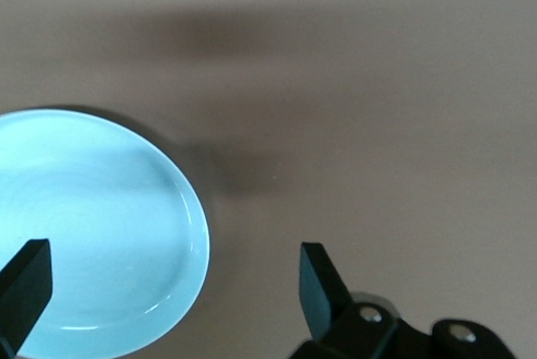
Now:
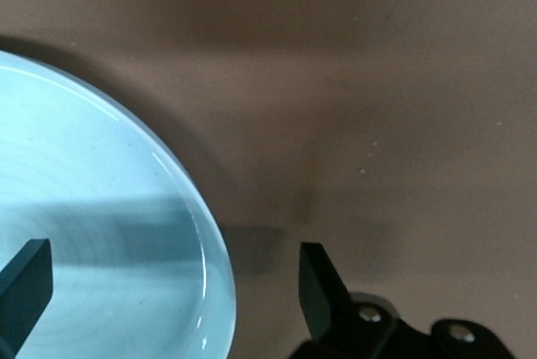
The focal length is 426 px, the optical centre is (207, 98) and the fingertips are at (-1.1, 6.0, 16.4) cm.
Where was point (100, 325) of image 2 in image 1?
[122, 276]
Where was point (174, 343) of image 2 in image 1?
[169, 285]
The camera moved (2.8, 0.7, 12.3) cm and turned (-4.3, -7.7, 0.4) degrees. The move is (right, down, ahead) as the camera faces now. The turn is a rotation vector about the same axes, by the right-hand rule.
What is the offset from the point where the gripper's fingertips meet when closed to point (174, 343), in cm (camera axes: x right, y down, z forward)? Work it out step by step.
In image 1: (169, 285)
Lens distortion: small
With the camera's turn undone = (169, 285) rotated by (4.3, 7.7, -0.4) degrees = (228, 248)
Shift in y = 248 - 343 = -95 px
Pixels from centre = 248 - 98 = 150 px
Depth = (focal length · move down - pixels from centre · move ahead) / shift = (426 · 0.7 - 150 · 12.3) / (-95) = (298.2 - 1845) / (-95) = -1546.8 / (-95) = 16.3 cm
Right of the camera = (x - centre x) · depth / focal length = (174 - 207) · 16.3 / 426 = -1.3 cm
Down from the camera = (y - centre y) · depth / focal length = (343 - 98) · 16.3 / 426 = 9.4 cm
From the fingertips = (right, down, depth) - fingertips = (-1.3, 9.4, 16.3) - (-1.1, 6.0, 16.4) = (-0.2, 3.4, -0.1) cm
Would closing now pinch that exact spot? no
